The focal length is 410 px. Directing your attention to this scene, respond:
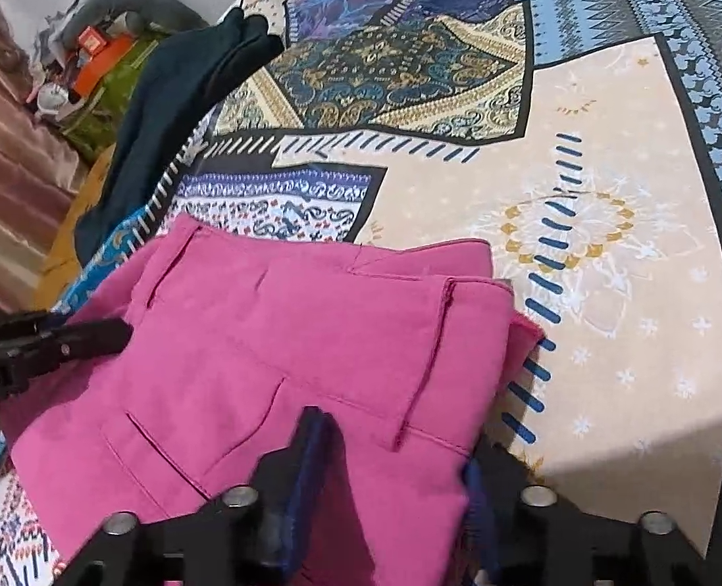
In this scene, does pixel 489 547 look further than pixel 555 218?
No

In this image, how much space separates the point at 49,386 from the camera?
7.01 inches

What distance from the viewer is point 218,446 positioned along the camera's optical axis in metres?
0.124

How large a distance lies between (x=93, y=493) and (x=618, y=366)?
0.192 m

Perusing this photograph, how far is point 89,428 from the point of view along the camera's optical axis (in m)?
0.150

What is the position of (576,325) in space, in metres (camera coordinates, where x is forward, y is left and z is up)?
(0.113, -0.066, -0.009)

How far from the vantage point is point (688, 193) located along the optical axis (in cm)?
11.7

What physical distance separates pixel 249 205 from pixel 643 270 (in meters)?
0.219

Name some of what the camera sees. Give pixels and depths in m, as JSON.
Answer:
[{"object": "pants", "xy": [278, 347], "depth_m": 0.140}, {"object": "bedspread", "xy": [627, 216], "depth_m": 0.125}]

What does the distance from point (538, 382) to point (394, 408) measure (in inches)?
1.72

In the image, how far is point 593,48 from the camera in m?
0.200

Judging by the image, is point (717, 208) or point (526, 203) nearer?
point (717, 208)

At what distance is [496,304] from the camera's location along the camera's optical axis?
11.4cm

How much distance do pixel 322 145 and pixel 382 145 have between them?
0.140ft

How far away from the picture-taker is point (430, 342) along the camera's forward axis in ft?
0.372

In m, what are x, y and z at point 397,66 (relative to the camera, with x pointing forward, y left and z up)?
(0.266, -0.024, 0.167)

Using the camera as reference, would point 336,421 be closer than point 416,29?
Yes

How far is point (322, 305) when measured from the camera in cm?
14.2
